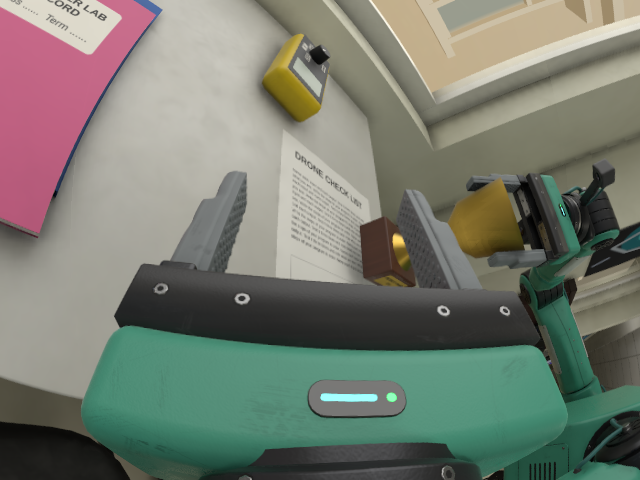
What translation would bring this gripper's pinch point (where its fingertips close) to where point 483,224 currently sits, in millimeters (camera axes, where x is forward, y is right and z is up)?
(142, 170, -6)

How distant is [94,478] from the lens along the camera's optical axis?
0.896ft

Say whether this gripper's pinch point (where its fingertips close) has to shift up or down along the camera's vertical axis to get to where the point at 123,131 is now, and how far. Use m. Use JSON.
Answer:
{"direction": "up", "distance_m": 0.060}

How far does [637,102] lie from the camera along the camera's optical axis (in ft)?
1.683

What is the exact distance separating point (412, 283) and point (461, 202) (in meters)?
0.125

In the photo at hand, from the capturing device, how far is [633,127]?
59.2 cm

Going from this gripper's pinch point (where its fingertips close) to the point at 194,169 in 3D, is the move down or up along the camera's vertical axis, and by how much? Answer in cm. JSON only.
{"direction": "up", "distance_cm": 3.7}

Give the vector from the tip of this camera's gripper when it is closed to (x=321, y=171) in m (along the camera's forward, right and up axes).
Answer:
(0.267, -0.001, 0.071)

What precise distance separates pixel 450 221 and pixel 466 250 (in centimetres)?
3.9

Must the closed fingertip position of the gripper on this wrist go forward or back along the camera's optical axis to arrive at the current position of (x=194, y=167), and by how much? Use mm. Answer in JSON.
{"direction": "forward", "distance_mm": 88}

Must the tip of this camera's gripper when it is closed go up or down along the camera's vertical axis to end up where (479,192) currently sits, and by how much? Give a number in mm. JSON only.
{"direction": "up", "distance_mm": 30}

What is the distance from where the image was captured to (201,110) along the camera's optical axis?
27.5 centimetres

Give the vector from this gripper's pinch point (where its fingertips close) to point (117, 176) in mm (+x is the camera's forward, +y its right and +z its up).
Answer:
(26, -145, 22)

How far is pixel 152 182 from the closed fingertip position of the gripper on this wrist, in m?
0.139

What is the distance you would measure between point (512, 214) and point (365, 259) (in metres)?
0.182

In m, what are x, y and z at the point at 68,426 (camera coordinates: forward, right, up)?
(0.540, -0.654, -0.485)

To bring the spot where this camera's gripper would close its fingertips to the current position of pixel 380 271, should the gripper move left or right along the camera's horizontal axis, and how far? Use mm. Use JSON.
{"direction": "right", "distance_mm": 68}

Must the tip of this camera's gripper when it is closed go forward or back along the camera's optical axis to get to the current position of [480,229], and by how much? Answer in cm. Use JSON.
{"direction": "forward", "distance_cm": 14.6}

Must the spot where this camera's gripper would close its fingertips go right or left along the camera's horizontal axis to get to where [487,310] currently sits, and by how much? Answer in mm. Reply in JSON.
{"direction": "right", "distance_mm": 44}

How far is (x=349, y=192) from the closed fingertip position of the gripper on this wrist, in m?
0.325
